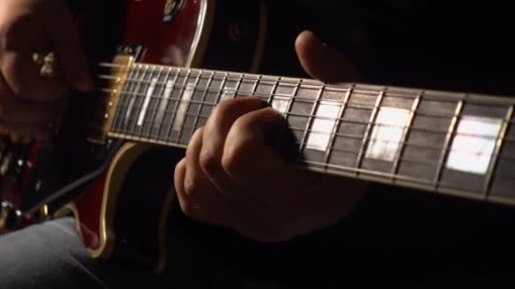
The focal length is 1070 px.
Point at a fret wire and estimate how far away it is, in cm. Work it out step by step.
Location: (497, 152)
Opposite edges: (484, 197), (511, 105)
Size in the image = sqrt((511 - 484)^2 + (197 - 105)^2) = 96 px
Real size: about 4.5 cm
Depth = focal length * real size / size in the image = 1070 * 4.5 / 96 = 50.2 cm
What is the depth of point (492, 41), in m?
0.67
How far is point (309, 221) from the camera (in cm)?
65.1
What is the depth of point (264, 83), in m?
0.64
